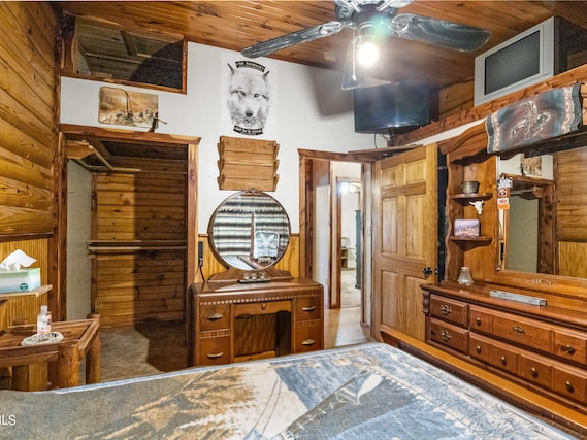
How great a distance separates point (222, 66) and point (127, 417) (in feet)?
9.47

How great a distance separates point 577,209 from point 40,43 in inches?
146

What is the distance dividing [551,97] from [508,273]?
4.03 feet

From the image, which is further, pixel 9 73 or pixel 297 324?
pixel 297 324

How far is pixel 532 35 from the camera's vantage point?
8.17 ft

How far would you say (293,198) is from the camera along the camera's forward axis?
3.26 meters

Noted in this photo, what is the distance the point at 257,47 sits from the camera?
6.39 ft

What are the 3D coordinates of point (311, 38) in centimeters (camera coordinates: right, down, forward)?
(10, -105, 188)

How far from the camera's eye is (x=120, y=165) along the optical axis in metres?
4.32

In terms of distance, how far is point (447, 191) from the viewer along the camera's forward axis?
2.80 meters

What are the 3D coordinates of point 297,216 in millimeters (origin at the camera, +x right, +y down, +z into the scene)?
(41, -32, 3274)

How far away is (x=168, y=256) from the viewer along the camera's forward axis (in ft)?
14.8

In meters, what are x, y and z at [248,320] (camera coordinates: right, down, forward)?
(-0.42, 0.94, 3.02)

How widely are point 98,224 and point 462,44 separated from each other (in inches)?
171

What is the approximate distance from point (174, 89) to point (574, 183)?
3127 mm

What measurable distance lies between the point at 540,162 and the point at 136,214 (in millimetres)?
4416

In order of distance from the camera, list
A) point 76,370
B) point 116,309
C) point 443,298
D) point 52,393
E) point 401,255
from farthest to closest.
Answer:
point 116,309 > point 401,255 > point 443,298 > point 76,370 > point 52,393

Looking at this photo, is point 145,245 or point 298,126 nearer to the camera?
point 298,126

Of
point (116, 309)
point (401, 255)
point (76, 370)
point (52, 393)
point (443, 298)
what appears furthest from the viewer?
point (116, 309)

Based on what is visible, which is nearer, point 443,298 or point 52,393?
point 52,393

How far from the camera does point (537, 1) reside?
2.25 m

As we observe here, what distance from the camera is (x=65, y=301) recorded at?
2664 mm

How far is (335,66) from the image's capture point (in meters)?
3.36
